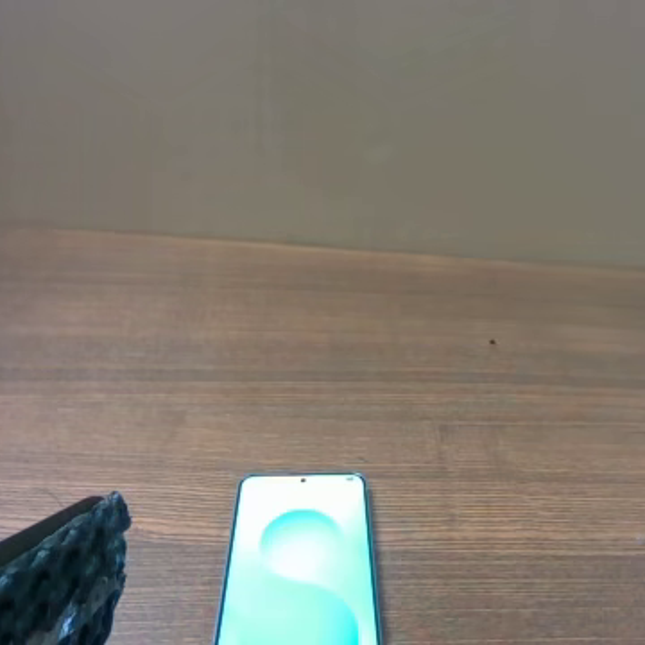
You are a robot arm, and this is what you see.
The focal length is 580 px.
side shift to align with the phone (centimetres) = left by 4.6
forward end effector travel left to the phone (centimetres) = 11.5
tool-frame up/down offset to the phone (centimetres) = down by 15.1
